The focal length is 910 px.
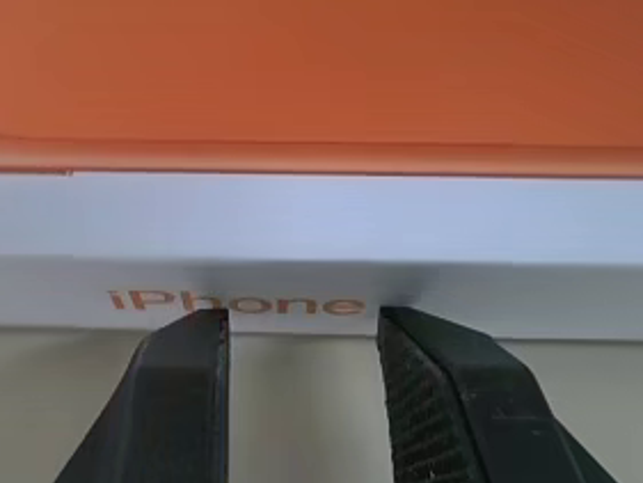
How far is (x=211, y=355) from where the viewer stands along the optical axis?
0.080 metres

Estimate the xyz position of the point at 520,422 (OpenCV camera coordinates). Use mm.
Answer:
(15, 14, 72)

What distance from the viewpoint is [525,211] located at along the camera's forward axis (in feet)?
0.293

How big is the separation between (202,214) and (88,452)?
0.089 ft

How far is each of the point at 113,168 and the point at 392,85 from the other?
29 mm

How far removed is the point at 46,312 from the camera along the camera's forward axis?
0.337ft

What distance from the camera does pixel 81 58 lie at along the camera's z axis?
0.303 feet

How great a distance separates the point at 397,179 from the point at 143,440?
0.036 metres

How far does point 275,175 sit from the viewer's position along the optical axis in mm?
89

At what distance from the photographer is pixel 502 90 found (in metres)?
0.093

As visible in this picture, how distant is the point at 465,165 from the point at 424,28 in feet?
0.051

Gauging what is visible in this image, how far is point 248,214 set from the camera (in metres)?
0.088

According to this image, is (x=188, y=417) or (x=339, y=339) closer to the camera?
(x=188, y=417)

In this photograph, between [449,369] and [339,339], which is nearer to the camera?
[449,369]

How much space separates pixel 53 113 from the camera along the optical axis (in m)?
0.090

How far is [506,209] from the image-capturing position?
89mm

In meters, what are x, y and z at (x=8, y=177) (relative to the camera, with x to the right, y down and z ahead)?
(-0.031, -0.006, 0.088)

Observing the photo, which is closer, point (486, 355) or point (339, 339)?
point (486, 355)

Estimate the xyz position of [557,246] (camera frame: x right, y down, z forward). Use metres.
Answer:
(0.022, 0.000, 0.088)

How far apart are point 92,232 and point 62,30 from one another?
0.076 ft

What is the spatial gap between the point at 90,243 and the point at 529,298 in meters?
0.046
